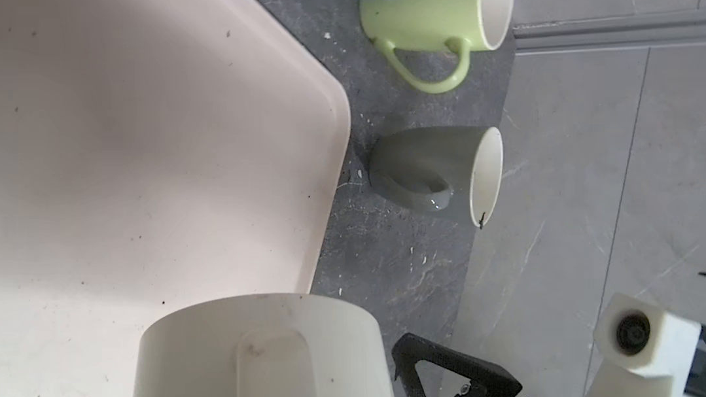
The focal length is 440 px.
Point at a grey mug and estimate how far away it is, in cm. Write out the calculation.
Pixel: (431, 166)
Edges: (372, 150), (500, 180)
Apparent size = sqrt((500 - 372)**2 + (180 - 150)**2) = 131 px
Real size ~ 12.0 cm
Distance = focal length * real size / apparent size = 440 * 12.0 / 131 = 40.3 cm
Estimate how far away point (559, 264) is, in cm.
68.8
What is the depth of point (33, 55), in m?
0.188
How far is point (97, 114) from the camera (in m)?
0.213
